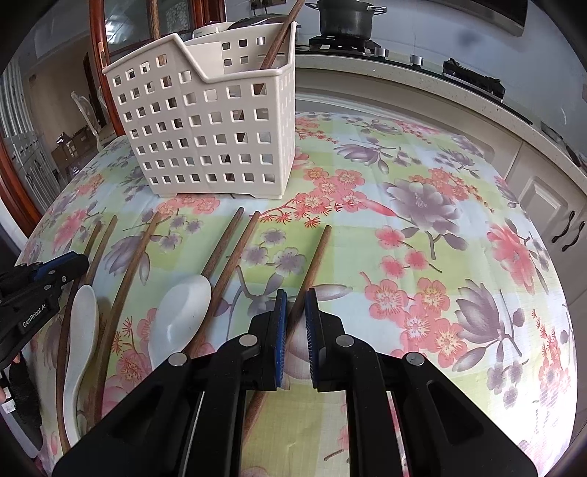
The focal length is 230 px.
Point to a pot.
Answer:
[345, 18]

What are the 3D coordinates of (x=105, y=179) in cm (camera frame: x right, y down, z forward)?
(-30.1, -10.1, 25.6)

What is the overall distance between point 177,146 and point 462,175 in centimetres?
32.7

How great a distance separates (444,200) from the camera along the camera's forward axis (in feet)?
0.638

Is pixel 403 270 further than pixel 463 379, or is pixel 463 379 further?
pixel 403 270

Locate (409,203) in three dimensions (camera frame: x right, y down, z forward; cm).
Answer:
(10.7, -3.7, 19.0)

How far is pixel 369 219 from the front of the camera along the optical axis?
0.177m

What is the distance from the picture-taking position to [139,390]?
0.046 metres

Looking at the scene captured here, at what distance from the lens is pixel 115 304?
0.128 metres

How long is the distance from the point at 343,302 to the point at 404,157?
0.695 feet

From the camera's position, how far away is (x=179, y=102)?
0.407 ft

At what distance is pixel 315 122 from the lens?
314 mm

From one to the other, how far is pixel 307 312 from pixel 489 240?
0.195m

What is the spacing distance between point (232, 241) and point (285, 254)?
1.66 inches

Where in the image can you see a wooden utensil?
[278,37]

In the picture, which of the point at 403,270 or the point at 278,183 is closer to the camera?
the point at 403,270

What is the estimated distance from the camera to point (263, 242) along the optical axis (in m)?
0.164

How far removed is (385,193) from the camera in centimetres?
19.8

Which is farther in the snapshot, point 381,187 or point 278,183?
point 381,187
